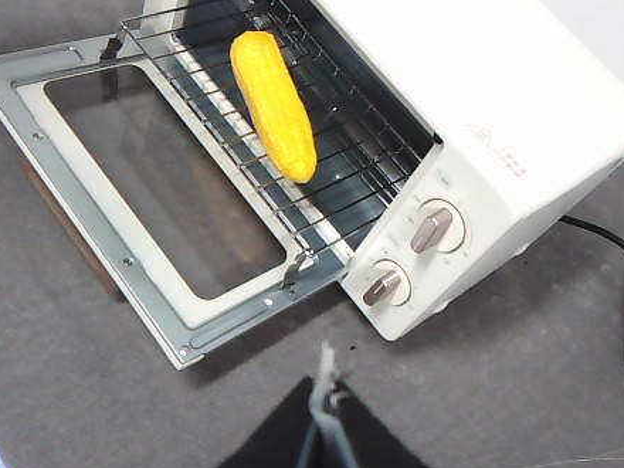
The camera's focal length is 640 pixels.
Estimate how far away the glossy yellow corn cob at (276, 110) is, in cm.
50.7
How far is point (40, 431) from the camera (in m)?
0.404
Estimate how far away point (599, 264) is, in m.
0.702
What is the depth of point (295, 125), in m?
0.469
